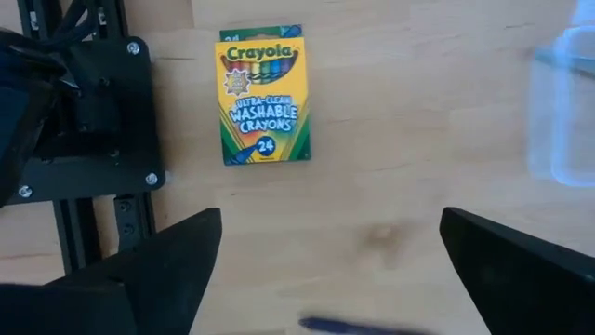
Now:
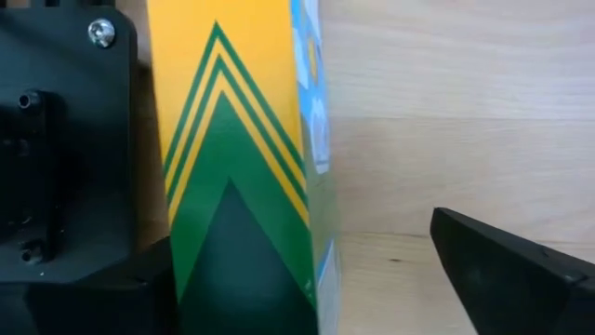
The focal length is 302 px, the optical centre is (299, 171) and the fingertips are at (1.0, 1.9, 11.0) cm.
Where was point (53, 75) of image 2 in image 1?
[111, 68]
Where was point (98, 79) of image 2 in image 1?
[130, 68]
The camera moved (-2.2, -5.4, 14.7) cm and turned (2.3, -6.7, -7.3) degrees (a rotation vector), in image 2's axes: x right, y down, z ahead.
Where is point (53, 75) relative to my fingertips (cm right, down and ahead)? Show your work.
Match in image 1: (111, 68)
Lens distortion: small
Corrected for the turn = (111, 68) rotated by (-2.3, 6.7, 7.3) degrees = (171, 68)
Shift in x = 171 - 53 = 118 px
Pixels from centre = 171 - 299 = -128 px
Depth = (focal length × move right - pixels from centre × move ahead) / shift = (302 × (-2.2) - (-128) × 14.7) / 118 = (-664.4 - (-1881.6)) / 118 = 1217.2 / 118 = 10.3 cm
Right of the camera = (x - centre x) × depth / focal length = (53 - 299) × 10.3 / 302 = -8.4 cm
Down from the camera = (y - centre y) × depth / focal length = (75 - 171) × 10.3 / 302 = -3.3 cm
From the fingertips = (right, down, depth) - fingertips = (-8.4, -3.3, 10.3) - (1.0, 1.9, 11.0) = (-9.4, -5.2, -0.7) cm
Is that point where the fingertips would close? no
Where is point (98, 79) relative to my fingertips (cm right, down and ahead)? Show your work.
Match in image 1: (130, 68)
Lens distortion: small
Corrected for the turn = (130, 68) rotated by (-2.3, 6.7, 7.3) degrees = (188, 69)
Shift in x = 188 - 98 = 90 px
Pixels from centre = 188 - 299 = -111 px
Depth = (focal length × move right - pixels from centre × move ahead) / shift = (302 × (-2.2) - (-111) × 14.7) / 90 = (-664.4 - (-1631.7)) / 90 = 967.3 / 90 = 10.7 cm
Right of the camera ≈ -7.3 cm
Down from the camera ≈ -3.3 cm
From the fingertips = (right, down, depth) - fingertips = (-7.3, -3.3, 10.7) - (1.0, 1.9, 11.0) = (-8.3, -5.2, -0.3) cm
Is that point where the fingertips would close? no
